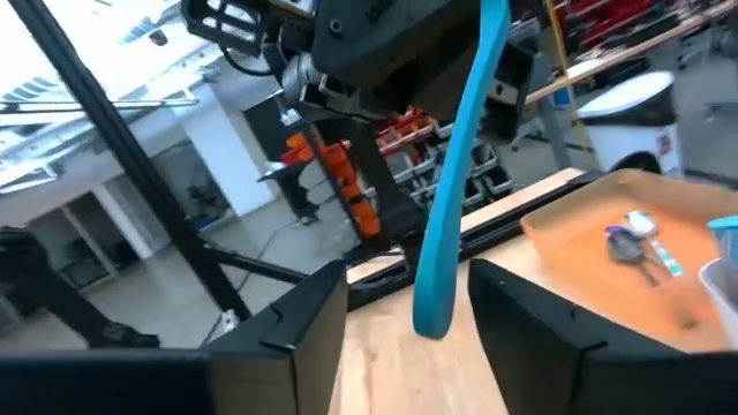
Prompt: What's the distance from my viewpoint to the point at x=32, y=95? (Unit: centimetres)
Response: 356.3

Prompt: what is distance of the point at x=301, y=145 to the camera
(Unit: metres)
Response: 2.715

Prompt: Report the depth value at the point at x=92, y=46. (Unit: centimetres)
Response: 351.5

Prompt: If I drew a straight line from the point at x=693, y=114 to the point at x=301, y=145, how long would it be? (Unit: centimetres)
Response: 292.3

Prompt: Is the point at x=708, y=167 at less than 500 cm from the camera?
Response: yes

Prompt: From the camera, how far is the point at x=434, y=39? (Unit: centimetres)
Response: 14.2

